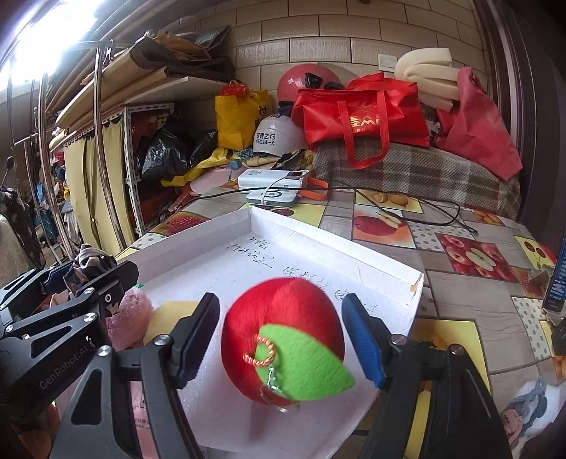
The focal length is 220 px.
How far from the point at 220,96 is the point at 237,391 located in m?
0.819

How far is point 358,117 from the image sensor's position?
503 millimetres

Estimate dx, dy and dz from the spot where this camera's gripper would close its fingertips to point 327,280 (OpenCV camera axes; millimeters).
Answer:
(50, 9, 102)

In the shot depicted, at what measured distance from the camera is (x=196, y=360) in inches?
3.03

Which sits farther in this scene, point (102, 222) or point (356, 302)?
point (102, 222)

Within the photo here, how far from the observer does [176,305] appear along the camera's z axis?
0.164 metres

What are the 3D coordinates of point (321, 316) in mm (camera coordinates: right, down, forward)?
(19, 36, 97)

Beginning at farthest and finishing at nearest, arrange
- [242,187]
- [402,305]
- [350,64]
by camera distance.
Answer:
[350,64]
[242,187]
[402,305]

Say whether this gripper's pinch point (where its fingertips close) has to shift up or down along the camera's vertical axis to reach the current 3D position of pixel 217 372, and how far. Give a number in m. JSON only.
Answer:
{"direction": "down", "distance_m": 0.064}

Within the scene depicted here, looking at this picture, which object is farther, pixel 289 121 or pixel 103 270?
pixel 289 121

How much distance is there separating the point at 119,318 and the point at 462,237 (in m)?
0.507

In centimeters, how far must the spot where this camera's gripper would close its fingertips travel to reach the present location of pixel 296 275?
11.4

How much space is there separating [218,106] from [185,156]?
0.244m

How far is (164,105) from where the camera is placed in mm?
793

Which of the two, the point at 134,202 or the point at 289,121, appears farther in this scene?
the point at 134,202

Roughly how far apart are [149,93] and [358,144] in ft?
2.406

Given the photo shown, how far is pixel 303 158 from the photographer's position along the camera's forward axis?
0.706 metres

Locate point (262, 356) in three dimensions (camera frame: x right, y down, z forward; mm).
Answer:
(-8, 50, 84)

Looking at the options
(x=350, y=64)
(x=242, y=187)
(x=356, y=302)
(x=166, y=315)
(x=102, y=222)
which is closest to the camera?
(x=356, y=302)

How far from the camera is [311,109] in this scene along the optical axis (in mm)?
549

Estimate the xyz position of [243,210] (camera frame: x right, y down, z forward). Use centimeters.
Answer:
(-5.4, -4.2, 30.8)

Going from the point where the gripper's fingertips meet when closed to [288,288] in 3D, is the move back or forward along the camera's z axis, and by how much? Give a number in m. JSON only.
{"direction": "back", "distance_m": 0.025}

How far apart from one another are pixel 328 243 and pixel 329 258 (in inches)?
0.71

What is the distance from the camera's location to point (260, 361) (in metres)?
0.083

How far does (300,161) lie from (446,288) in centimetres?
60.1

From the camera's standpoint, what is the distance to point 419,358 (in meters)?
0.060

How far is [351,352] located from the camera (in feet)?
0.504
